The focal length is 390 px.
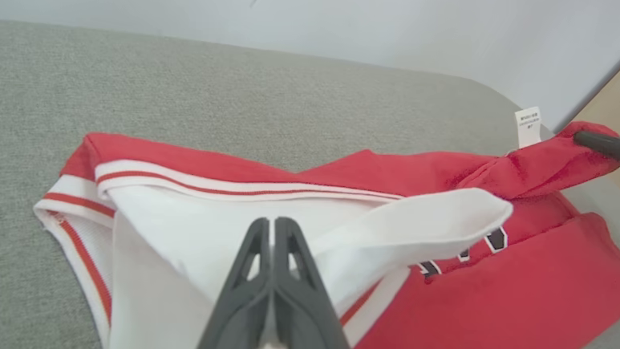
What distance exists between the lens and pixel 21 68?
21.7cm

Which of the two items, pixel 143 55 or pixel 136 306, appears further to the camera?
pixel 143 55

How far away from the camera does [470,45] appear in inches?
33.71

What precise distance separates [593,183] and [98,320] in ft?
1.79

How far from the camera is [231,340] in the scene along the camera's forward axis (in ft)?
0.21

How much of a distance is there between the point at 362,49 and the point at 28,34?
1.807 ft

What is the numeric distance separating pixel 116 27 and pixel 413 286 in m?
0.44

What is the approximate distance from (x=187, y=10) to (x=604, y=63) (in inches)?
50.92

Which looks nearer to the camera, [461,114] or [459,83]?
[461,114]

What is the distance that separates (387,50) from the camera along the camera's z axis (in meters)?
0.74

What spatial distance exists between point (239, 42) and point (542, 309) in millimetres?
481

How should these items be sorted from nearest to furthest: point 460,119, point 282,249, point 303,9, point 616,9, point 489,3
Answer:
1. point 282,249
2. point 460,119
3. point 303,9
4. point 489,3
5. point 616,9

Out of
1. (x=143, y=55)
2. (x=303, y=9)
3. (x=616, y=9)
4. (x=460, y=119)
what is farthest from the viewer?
(x=616, y=9)

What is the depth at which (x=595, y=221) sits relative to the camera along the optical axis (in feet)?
1.20

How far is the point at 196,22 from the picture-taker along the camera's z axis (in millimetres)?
506

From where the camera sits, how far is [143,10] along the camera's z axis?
18.08 inches

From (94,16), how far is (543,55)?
3.386ft

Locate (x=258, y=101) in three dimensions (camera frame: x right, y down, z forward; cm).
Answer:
(-4.0, -5.5, 29.7)

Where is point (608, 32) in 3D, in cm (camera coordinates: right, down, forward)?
(79.9, -38.2, 113.4)

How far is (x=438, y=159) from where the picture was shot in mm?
311

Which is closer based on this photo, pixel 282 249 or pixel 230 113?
pixel 282 249

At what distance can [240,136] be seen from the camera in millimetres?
250

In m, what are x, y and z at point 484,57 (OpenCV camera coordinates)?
(0.375, -0.255, 0.909)
